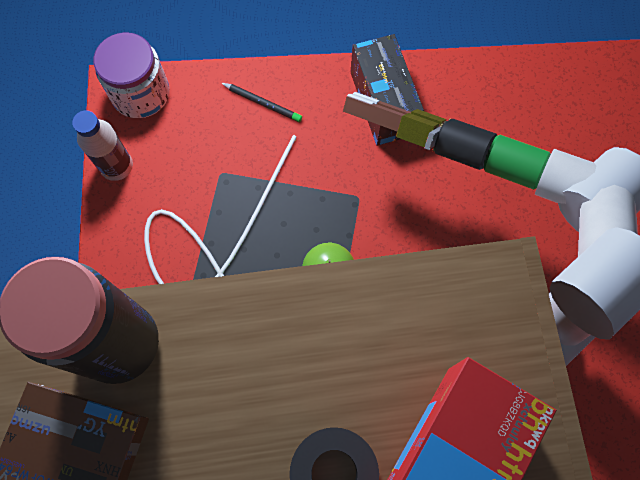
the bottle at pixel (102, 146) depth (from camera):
86 cm
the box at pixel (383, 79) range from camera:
91 cm
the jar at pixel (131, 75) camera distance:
89 cm
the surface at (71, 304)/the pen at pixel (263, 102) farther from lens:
the pen at pixel (263, 102)
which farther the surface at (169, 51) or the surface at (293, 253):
the surface at (169, 51)
